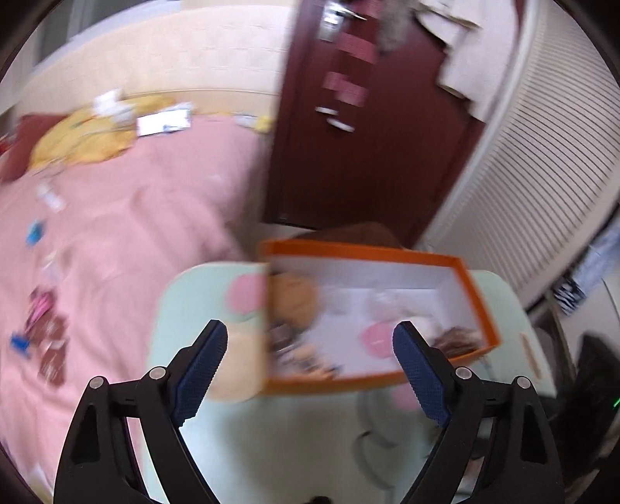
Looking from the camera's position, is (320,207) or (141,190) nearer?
(141,190)

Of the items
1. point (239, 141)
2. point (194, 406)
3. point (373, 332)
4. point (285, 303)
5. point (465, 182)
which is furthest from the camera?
point (465, 182)

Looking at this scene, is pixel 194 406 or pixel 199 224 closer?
pixel 194 406

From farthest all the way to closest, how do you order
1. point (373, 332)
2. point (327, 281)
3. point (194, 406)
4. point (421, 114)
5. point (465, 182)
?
point (465, 182), point (421, 114), point (327, 281), point (373, 332), point (194, 406)

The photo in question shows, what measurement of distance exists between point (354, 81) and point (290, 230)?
0.70 metres

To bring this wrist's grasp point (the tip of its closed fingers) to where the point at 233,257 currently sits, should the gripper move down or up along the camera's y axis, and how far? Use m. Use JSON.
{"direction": "up", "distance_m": 0.038}

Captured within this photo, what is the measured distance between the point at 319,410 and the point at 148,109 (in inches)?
35.28

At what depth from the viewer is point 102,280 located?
0.26 metres

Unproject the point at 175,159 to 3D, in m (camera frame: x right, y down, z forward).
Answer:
(-0.315, -0.238, 0.469)

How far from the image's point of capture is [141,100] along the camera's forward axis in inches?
20.70

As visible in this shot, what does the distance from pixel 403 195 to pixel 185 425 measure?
1045 millimetres

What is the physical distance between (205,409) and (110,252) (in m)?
0.30

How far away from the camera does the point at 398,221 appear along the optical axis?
3.473 feet

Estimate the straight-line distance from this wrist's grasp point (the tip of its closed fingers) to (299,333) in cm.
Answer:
10.4

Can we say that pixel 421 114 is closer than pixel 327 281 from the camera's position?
No

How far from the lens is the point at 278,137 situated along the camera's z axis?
0.78m

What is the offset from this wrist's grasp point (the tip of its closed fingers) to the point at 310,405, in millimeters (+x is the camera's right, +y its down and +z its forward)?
(3, 94, 52)

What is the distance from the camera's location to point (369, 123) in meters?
0.73

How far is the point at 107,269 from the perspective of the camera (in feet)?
0.88

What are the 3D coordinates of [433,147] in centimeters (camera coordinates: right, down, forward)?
(49.4, -44.0, 76.6)

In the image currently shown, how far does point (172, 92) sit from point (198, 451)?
0.99 meters

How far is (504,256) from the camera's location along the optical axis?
0.61 meters

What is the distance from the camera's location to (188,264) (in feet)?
1.11

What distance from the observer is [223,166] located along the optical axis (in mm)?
489

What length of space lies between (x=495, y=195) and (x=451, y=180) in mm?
228

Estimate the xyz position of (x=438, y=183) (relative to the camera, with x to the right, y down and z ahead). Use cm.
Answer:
(56.4, -32.9, 88.6)

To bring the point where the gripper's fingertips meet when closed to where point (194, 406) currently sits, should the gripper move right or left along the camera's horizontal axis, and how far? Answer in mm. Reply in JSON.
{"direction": "left", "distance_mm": 40}
